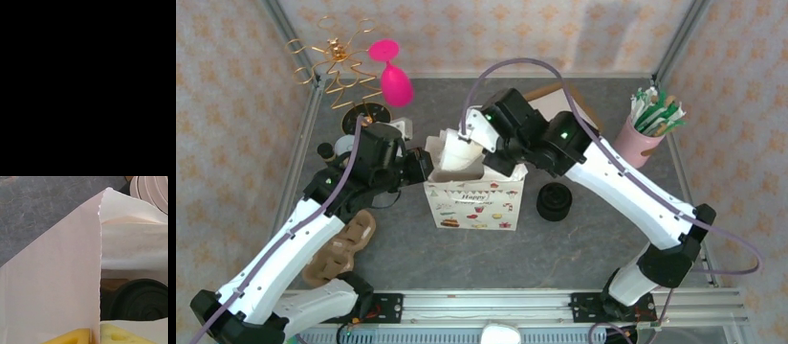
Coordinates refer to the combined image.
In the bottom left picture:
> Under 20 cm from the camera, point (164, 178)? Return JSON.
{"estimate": false}
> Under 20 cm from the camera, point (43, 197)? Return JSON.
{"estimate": false}
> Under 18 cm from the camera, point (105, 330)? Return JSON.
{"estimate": true}
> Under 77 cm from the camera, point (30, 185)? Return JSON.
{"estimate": true}
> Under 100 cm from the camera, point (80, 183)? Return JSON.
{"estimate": true}
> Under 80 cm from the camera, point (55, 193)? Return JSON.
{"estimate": true}
